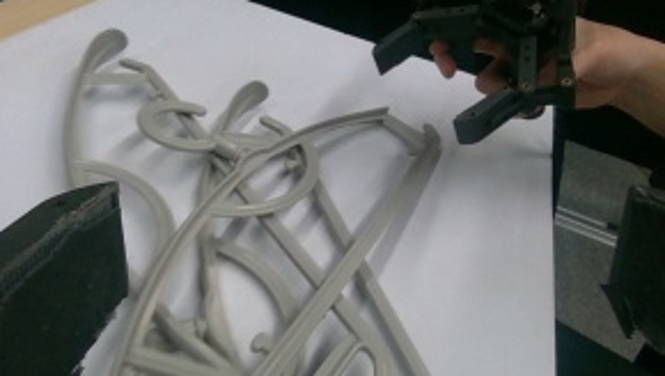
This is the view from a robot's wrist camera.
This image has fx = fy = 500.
Estimate how far from the lens the spot at (611,56) is. Answer in a sentence.
Answer:
I'd estimate 34.1 cm.
Give me the range from the camera to the spot at (248,308). Tell me briefly.
Answer:
About 28.5 cm from the camera.
Let me know whether the spot at (361,193) is farther from the camera than 79 cm.
Answer:
nope
Please determine how far apart the spot at (361,193) and the spot at (244,5) are. Tell me briefly.
Answer:
About 32.6 cm apart.
Pick the nearer of the spot at (244,5) and the spot at (299,244). Answer in a sentence.
Answer:
It's the spot at (299,244).
Which is the more distant of the spot at (540,51) and the spot at (51,338)? Answer in a sentence.
Answer:
My answer is the spot at (540,51).
What's the spatial distance between the spot at (299,244) and the spot at (540,51)? Tell me briefly.
Answer:
Best guess: 19.7 cm.
Estimate the real-world distance between the spot at (51,338) and the spot at (248,308). Answer in a sentence.
Answer:
They're about 22.4 cm apart.
